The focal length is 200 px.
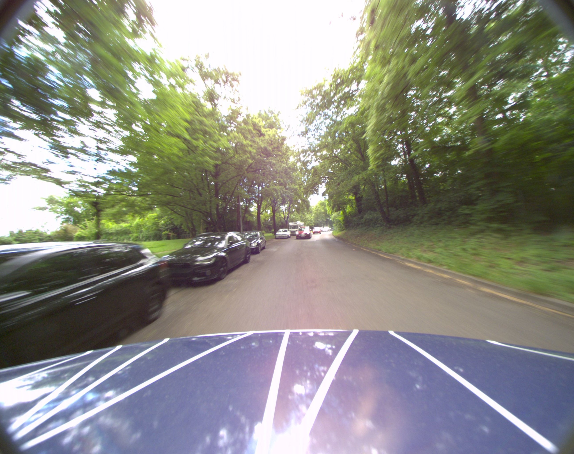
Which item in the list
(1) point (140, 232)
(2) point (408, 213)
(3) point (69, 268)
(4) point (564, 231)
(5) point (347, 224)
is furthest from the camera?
(1) point (140, 232)

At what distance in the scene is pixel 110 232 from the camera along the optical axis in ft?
118

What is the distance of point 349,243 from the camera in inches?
664

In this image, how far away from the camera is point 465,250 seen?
707 centimetres

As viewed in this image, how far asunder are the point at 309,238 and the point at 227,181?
1454cm

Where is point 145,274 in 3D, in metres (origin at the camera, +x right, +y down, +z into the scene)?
(-2.45, 0.78, 3.46)

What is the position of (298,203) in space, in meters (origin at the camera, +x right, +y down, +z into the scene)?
(2.24, -5.56, 43.48)

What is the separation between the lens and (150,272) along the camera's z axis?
363cm

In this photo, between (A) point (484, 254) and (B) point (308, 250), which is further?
(B) point (308, 250)

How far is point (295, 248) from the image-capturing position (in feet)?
49.8

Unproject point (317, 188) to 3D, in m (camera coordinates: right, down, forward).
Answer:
(4.14, -5.81, 28.67)

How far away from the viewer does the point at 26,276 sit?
2.00 meters

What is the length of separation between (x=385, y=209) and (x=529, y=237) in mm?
12774

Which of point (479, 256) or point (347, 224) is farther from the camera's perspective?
point (347, 224)

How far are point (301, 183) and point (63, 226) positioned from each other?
62439 mm

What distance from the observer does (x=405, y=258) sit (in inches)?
315

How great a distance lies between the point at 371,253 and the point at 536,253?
613 centimetres

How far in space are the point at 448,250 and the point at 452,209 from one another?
5.41 metres

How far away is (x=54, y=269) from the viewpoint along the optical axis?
226 cm

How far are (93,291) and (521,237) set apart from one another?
434 inches

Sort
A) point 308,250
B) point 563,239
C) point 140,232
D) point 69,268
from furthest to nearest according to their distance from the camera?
point 140,232, point 308,250, point 563,239, point 69,268

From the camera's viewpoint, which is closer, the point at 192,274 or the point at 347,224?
the point at 192,274

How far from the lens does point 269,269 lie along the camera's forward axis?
801cm
